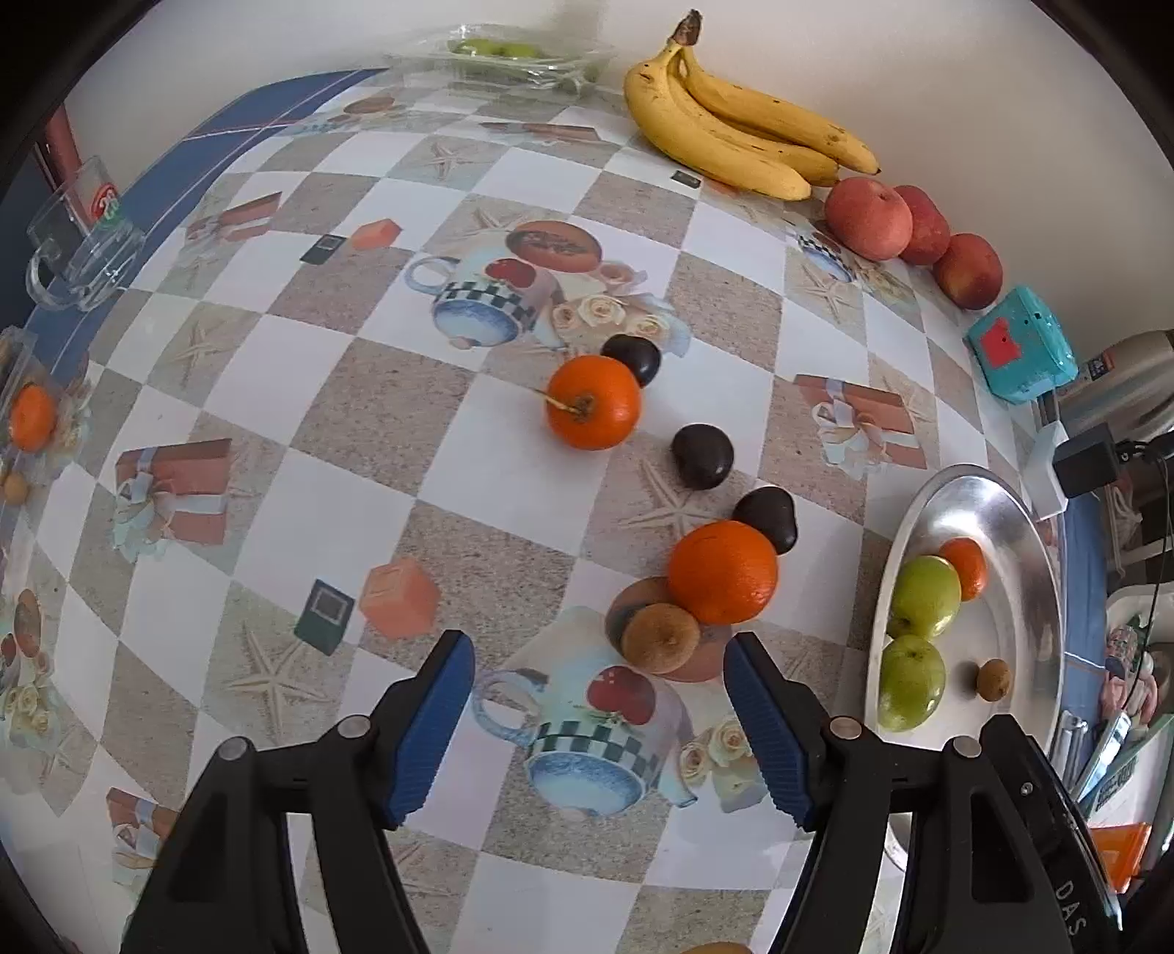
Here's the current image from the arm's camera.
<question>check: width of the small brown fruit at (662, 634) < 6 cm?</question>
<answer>Yep</answer>
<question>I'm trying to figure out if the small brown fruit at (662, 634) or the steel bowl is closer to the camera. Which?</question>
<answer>Between the steel bowl and the small brown fruit at (662, 634), the nearer to the camera turns out to be the small brown fruit.</answer>
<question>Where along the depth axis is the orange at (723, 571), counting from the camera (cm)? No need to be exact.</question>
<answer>The orange at (723, 571) lies at roughly 15 cm from the camera.</answer>
